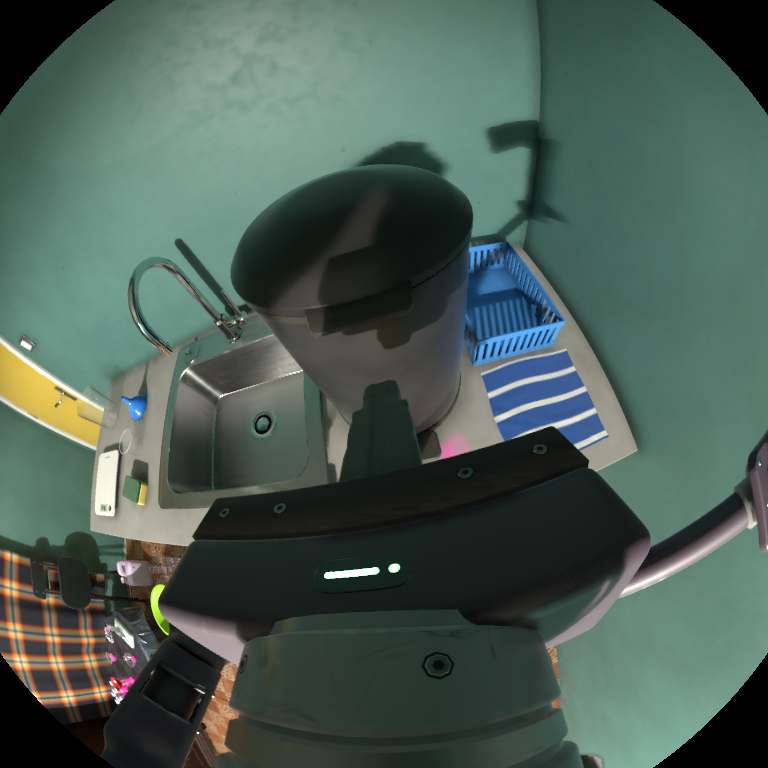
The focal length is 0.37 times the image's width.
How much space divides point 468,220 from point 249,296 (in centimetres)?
19.2

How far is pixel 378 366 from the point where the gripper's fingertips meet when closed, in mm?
86

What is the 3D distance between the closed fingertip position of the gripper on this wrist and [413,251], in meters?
0.103

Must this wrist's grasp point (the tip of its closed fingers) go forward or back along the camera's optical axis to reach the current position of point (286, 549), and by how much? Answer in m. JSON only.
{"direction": "back", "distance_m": 0.132}

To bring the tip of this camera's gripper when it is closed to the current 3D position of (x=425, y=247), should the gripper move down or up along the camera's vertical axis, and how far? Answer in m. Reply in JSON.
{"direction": "up", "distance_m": 0.106}

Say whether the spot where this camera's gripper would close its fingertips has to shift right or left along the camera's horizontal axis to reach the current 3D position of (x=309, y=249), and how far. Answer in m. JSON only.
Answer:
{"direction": "left", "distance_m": 0.055}

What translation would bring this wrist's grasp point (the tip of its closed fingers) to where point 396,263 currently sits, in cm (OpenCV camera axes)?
(0.8, -9.1, -0.6)

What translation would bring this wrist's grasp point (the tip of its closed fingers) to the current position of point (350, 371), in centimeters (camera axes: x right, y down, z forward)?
(-3.3, -2.2, 8.8)

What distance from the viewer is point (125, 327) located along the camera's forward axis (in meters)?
0.626

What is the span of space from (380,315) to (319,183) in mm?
182

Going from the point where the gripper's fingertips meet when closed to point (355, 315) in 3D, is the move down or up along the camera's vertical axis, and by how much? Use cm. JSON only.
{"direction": "up", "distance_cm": 5.4}

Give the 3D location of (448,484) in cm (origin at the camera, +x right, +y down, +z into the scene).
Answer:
(1.5, 2.4, 6.3)

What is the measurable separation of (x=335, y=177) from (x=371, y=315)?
181mm

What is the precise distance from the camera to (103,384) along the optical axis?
805mm

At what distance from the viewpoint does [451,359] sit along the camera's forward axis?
337mm

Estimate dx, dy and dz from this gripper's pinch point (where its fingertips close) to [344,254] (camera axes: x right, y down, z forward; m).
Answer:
(-0.028, -0.099, -0.006)

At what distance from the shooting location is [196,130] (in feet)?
0.941

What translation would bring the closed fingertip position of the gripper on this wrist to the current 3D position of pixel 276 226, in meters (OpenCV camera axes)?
(-0.094, -0.147, 0.023)

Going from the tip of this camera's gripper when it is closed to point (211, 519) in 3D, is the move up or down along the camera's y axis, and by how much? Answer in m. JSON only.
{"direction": "down", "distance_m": 0.032}

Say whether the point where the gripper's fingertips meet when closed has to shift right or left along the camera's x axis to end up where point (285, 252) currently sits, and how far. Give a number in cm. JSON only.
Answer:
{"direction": "left", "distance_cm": 7.6}
